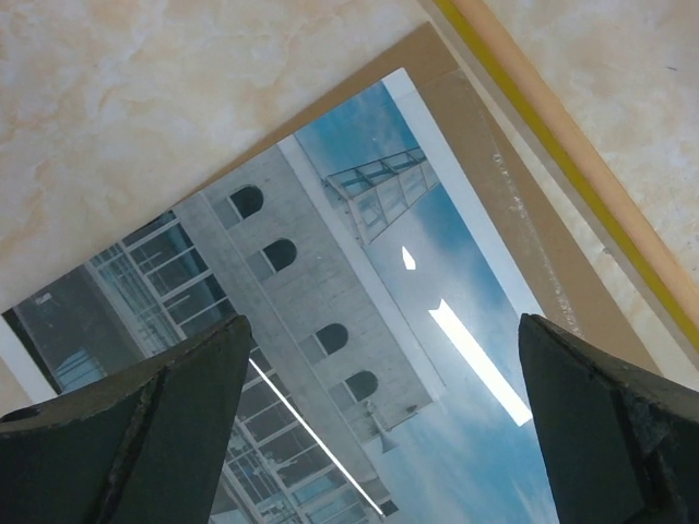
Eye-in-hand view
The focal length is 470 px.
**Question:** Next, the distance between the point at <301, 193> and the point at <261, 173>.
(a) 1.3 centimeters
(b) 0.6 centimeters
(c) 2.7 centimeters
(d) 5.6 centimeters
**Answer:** c

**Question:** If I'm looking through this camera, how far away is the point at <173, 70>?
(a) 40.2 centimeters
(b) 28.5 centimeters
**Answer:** b

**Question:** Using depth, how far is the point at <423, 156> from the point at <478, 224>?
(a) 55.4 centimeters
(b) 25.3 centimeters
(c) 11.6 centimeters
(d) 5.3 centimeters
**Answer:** d

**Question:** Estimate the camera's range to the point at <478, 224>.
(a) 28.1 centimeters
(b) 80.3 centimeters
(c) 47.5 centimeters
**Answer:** a

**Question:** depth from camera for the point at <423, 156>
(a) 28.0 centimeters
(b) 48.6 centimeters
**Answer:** a

